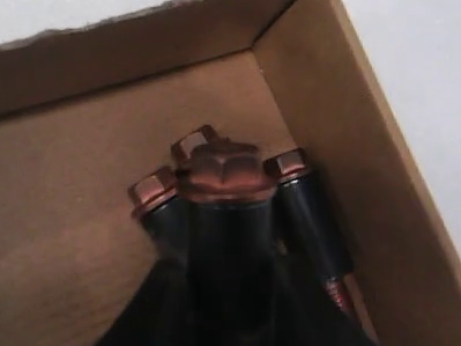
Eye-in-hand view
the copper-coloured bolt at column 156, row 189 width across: 0.6 inches
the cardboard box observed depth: 6.6 inches
